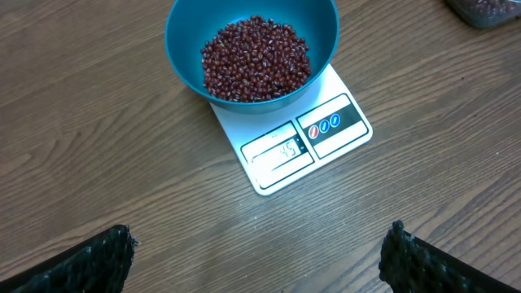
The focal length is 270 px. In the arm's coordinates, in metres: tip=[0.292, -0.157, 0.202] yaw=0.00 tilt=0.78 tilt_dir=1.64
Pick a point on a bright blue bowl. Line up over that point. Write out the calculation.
Bright blue bowl: pixel (251, 50)
Spot straight below the gripper: (272, 236)
Offset right in the picture ≈ -0.022 m
Offset up in the picture ≈ 0.198 m
Picture right, in the arm's axes = (cos(yaw), sin(yaw)) = (cos(0.00), sin(0.00)) = (1.000, 0.000)
Picture up, in the arm's axes = (-sin(yaw), cos(yaw)) = (0.000, 1.000)
Move = offset right × picture right + offset up × picture up = -0.022 × (1.000, 0.000) + 0.198 × (0.000, 1.000) = (-0.022, 0.198) m
New position = tip + move = (0.292, -0.157) + (-0.022, 0.198) = (0.270, 0.041) m
Length of the move = √((-0.022)² + 0.198²) = 0.199 m
Lined up before the move (within 0.02 m)? 0.199 ≥ 0.02, so no
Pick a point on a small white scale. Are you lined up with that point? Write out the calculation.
Small white scale: pixel (305, 142)
Spot straight below the gripper: (272, 236)
Offset right in the picture ≈ 0.039 m
Offset up in the picture ≈ 0.103 m
Picture right, in the arm's axes = (cos(yaw), sin(yaw)) = (cos(0.00), sin(0.00)) = (1.000, 0.000)
Picture up, in the arm's axes = (-sin(yaw), cos(yaw)) = (0.000, 1.000)
Move = offset right × picture right + offset up × picture up = 0.039 × (1.000, 0.000) + 0.103 × (0.000, 1.000) = (0.039, 0.103) m
New position = tip + move = (0.292, -0.157) + (0.039, 0.103) = (0.331, -0.054) m
Length of the move = √(0.039² + 0.103²) = 0.110 m
Lined up (within 0.02 m)? 0.110 ≥ 0.02, so no
